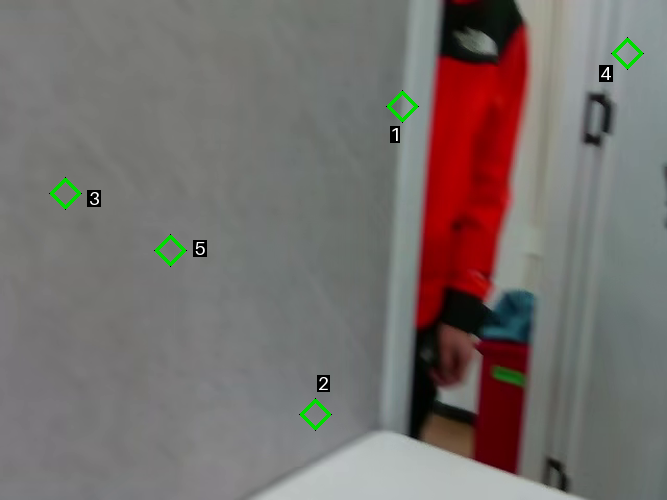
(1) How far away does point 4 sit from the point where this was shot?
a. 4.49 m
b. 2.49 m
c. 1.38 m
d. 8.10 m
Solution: c
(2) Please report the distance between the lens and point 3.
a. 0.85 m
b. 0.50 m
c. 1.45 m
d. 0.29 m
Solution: b
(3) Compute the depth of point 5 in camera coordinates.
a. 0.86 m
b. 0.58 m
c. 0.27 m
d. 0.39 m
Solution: b
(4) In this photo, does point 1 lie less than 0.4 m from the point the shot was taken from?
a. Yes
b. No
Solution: b
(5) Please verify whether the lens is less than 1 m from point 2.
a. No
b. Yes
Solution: b
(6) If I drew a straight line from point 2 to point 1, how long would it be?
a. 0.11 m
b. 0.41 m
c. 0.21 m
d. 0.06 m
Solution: b
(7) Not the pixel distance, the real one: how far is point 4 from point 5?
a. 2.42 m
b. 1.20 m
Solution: b
